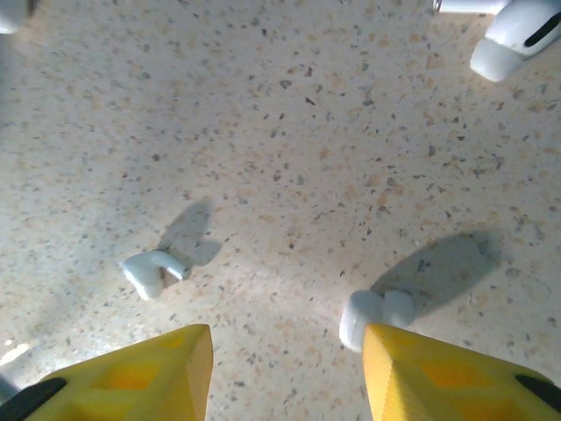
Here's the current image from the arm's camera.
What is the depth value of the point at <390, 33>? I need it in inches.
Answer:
About 4 inches.
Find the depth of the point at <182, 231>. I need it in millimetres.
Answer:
I'd estimate 158 millimetres.
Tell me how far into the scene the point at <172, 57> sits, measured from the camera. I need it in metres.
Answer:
The depth is 0.15 metres.
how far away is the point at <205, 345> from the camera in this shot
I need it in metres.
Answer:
About 0.09 metres.
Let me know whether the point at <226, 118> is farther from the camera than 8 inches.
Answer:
no
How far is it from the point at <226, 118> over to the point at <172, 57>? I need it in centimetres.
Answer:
About 4 centimetres, straight-line.
